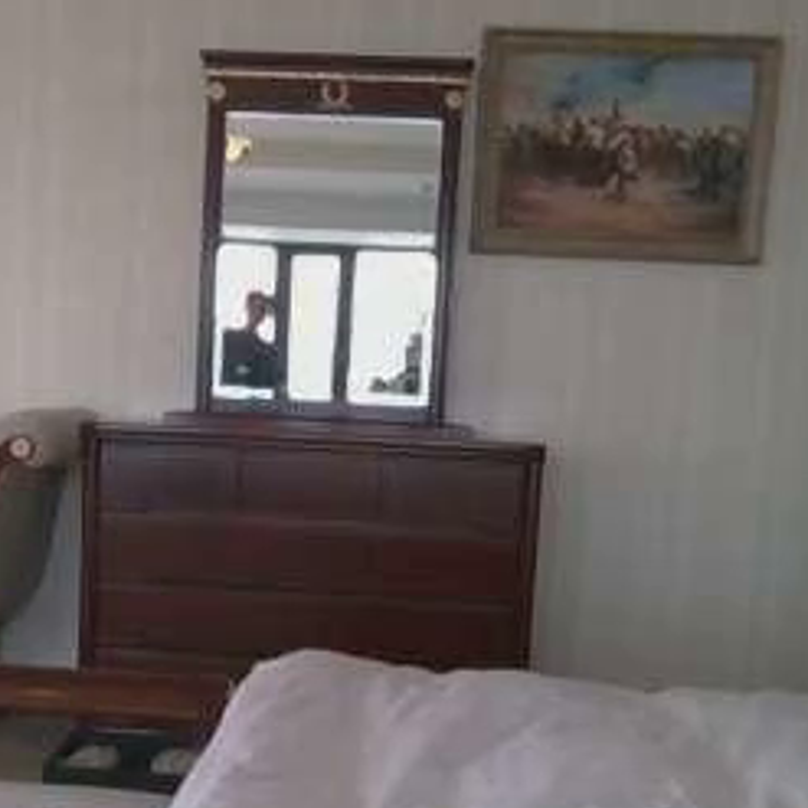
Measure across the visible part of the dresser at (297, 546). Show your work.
Actual span: about 111.8 cm
Edge pixels: (87, 540), (535, 553)
Span in pixels = sqrt((535 - 87)^2 + (553 - 540)^2) = 448 px
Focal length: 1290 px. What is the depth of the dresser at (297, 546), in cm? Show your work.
Distance = focal length * actual span / span in pixels = 1290 * 111.8 / 448 = 321.9 cm
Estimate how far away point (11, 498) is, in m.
3.119
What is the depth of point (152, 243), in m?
3.611
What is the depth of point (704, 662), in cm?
370.6
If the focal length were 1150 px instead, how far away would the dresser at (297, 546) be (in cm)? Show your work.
Distance = focal length * actual span / span in pixels = 1150 * 111.8 / 448 = 287.0 cm
